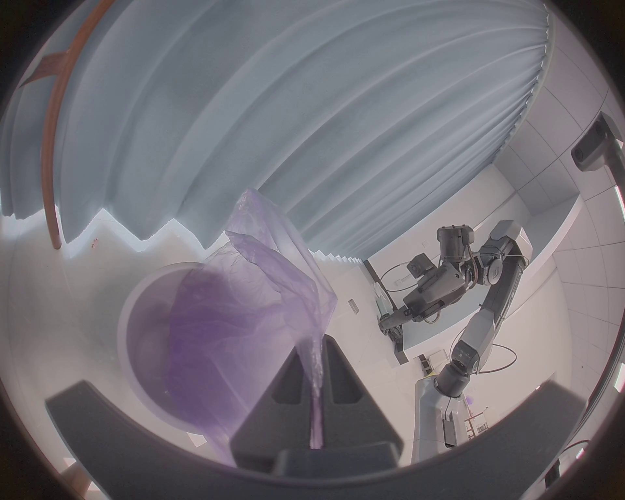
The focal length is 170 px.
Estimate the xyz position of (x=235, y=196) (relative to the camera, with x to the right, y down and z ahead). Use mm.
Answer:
(-192, -134, 388)

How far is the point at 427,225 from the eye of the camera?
2.035 meters

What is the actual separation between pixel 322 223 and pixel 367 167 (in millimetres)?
351

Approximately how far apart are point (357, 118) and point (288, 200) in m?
0.328

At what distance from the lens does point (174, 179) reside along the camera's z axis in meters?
0.271

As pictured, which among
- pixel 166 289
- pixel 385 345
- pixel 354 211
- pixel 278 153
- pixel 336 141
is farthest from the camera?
pixel 385 345

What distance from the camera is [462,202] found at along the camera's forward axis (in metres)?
1.798

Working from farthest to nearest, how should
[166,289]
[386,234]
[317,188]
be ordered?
[386,234]
[317,188]
[166,289]

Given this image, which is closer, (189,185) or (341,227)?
(189,185)

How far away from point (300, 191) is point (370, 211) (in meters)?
0.632

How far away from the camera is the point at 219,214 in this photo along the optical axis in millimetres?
409

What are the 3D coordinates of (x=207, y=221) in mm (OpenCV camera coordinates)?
(-288, -80, 418)

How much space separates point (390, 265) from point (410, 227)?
605 millimetres

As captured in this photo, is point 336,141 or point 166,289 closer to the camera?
point 166,289

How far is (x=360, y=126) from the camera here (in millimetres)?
413

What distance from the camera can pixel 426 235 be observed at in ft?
6.728

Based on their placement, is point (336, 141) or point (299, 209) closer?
point (336, 141)

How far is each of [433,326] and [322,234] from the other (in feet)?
4.631

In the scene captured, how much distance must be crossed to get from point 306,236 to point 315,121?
637mm

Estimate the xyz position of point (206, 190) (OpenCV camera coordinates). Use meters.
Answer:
(-0.271, -0.154, 0.375)

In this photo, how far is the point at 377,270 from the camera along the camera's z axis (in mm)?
2332

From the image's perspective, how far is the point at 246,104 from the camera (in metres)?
0.270

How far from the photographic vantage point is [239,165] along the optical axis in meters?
0.350
